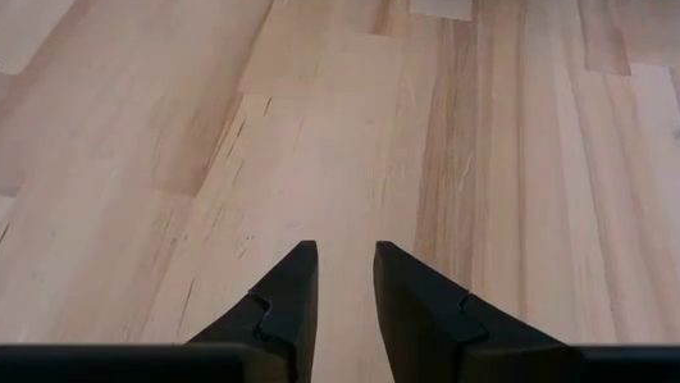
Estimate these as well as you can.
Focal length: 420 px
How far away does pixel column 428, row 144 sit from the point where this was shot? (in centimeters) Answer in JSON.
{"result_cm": 23.1}

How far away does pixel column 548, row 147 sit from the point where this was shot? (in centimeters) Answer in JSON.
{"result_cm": 23.3}

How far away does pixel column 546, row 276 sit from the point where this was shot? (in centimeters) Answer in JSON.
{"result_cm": 19.8}

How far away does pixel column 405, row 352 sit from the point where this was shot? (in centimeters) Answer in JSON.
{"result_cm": 8.7}

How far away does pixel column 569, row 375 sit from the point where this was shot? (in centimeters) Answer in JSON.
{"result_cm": 4.3}

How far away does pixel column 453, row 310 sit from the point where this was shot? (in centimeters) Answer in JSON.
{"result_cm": 7.2}

